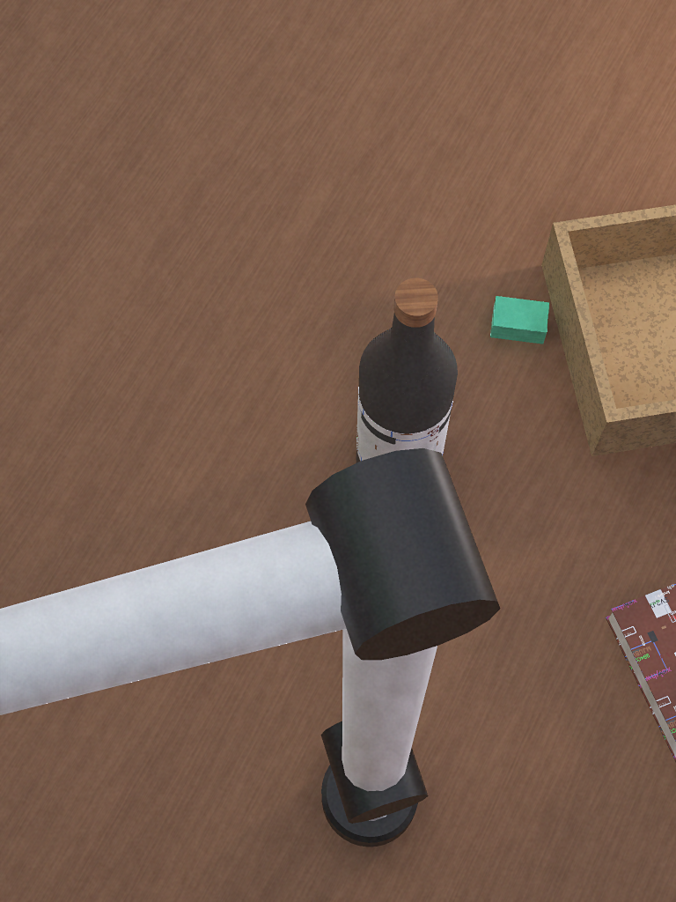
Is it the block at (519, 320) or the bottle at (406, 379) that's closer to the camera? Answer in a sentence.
The bottle is closer to the camera.

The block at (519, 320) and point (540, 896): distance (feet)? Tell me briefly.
1.6 feet or so.

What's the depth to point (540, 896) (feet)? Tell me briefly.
Roughly 3.6 feet.

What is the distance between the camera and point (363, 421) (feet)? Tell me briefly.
Somewhere near 3.6 feet.

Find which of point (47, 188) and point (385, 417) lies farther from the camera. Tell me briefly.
Point (47, 188), by depth.

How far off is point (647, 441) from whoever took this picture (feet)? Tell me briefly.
Maybe 4.0 feet.

